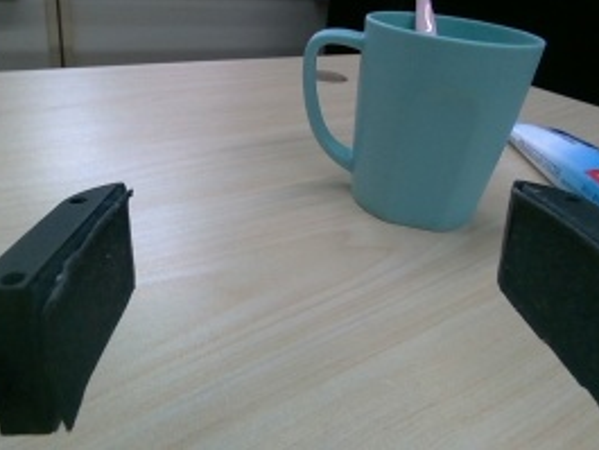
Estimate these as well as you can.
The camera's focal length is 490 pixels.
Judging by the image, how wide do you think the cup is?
109 mm
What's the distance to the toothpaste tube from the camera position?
301 mm
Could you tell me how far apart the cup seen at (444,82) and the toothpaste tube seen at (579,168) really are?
145 mm
